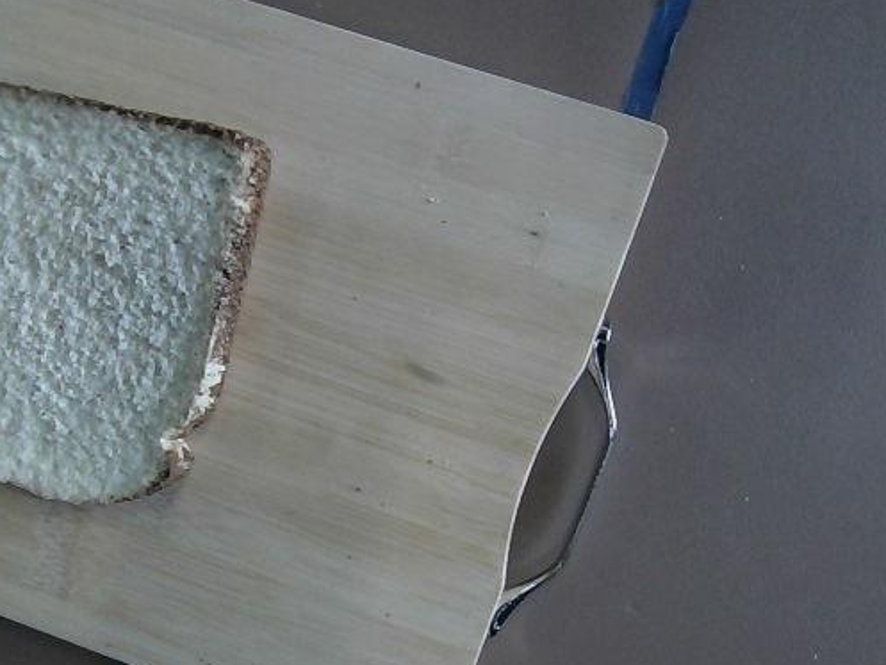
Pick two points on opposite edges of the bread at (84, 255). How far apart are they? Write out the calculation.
Physical size ≈ 14.7 cm
Opposite edges: (36, 497), (115, 107)
Size in the image = √((115 − 36)² + (497 − 107)²) = 398 px
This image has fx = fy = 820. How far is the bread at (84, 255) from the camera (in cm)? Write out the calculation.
Depth = focal length × physical size ÷ size in the image = 820 × 14.7 ÷ 398 = 30.3 cm
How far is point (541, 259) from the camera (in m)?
0.28
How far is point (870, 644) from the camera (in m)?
0.29
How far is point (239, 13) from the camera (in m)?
0.28
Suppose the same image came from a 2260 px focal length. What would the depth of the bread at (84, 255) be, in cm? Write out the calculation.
Depth = focal length × physical size ÷ size in the image = 2260 × 14.7 ÷ 398 = 83.5 cm
